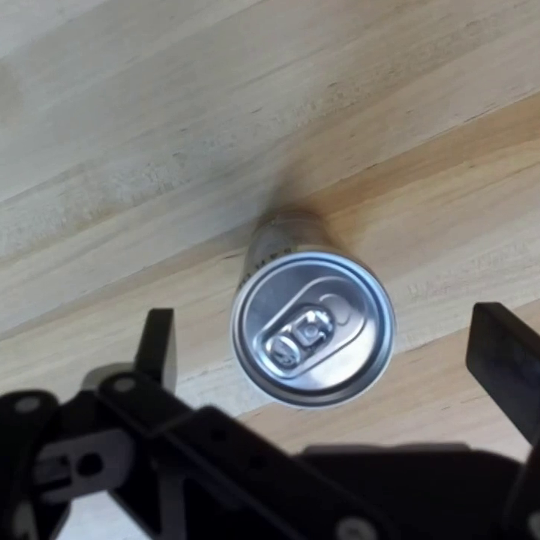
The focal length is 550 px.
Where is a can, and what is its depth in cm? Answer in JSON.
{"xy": [312, 313], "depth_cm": 18.8}
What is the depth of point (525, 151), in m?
0.29
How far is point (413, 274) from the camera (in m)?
0.30
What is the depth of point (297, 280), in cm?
18.5
